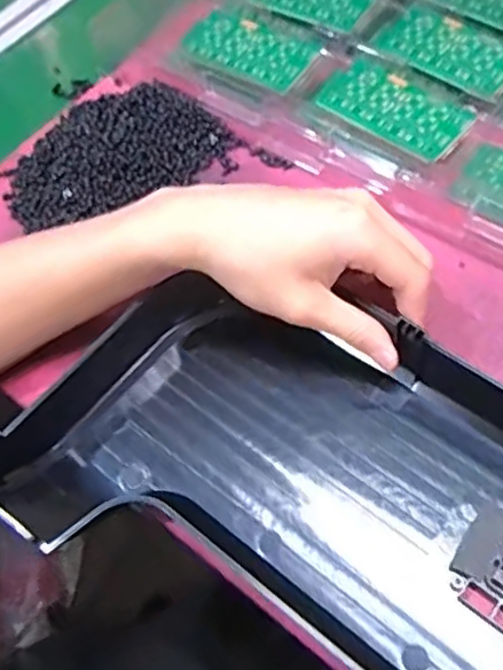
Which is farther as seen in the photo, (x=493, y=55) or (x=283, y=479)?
(x=493, y=55)

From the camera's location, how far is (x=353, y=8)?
498 mm

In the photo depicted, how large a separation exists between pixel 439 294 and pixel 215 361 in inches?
5.18

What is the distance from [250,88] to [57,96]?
15.5cm

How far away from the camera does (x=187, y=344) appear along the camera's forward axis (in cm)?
39.7

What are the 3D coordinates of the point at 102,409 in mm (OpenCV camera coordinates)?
(-80, 40, 382)

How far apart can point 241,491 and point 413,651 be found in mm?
108

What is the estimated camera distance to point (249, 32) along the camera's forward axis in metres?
0.49

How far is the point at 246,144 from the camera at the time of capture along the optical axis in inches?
18.50

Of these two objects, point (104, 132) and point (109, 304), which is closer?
point (109, 304)

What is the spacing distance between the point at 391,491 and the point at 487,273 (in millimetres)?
145

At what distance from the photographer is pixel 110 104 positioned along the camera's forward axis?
0.49 m

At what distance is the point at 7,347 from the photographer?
373 mm

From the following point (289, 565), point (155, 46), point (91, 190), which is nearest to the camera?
point (289, 565)

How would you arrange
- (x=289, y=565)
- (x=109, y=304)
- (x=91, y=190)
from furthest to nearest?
(x=91, y=190)
(x=109, y=304)
(x=289, y=565)

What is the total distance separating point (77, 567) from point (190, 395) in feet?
2.75

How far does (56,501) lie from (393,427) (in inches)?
6.76

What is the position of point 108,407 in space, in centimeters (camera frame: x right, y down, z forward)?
(-7.7, 3.9, 38.2)

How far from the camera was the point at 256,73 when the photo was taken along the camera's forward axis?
47.4 centimetres

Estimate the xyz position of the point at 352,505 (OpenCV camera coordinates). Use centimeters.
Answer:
(4.9, 8.4, 34.4)

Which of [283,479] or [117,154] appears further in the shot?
[117,154]

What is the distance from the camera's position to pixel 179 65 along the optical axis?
19.55 inches

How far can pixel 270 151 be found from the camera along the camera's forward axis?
466mm
